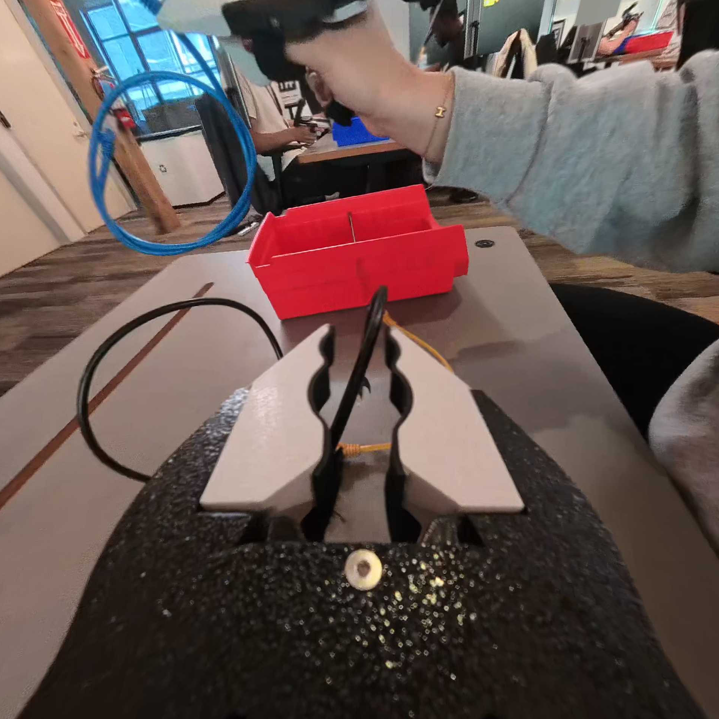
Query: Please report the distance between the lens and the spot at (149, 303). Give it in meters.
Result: I'd say 0.576 m.
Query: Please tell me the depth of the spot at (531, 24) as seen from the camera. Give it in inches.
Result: Looks like 154.9 in.
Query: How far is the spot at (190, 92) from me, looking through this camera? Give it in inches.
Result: 159.6 in or so.
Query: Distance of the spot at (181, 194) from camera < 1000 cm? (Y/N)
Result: Y.
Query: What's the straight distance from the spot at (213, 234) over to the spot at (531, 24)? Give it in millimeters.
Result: approx 6115 mm
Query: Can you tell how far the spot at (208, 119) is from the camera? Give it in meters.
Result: Roughly 1.718 m from the viewpoint.
